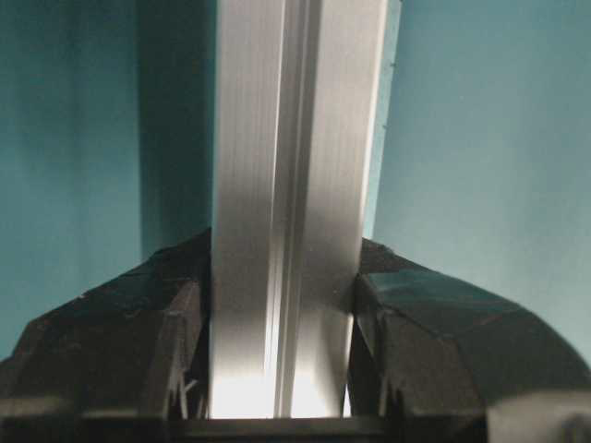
How far does the surface at (431, 222) lie from the point of view of this shot (cm)? A rough figure will do. -> Maybe 21 cm.
Estimate, in the real 3D scene, the distance from the surface at (252, 184) to the surface at (410, 65). (Unit: cm) A rough figure will do. -> I'd say 10 cm.
The surface at (153, 24) or the surface at (252, 184), which one's closer? -> It's the surface at (252, 184).
Guess how far the surface at (574, 224) is from the lens. (Unit: cm) A rough figure will do. -> The surface at (574, 224) sits about 21 cm away.
What's the spatial distance between the surface at (574, 224) and the surface at (440, 41) (cm)? A rough figure will do. -> I get 8 cm.
How far is the surface at (440, 41) from me, looking through this camera (cm)? A rough figure will do. -> It's roughly 18 cm from the lens.
From this vantage point, how far off is the surface at (435, 192) (cm)? A rough figure will do. -> Looks like 20 cm.
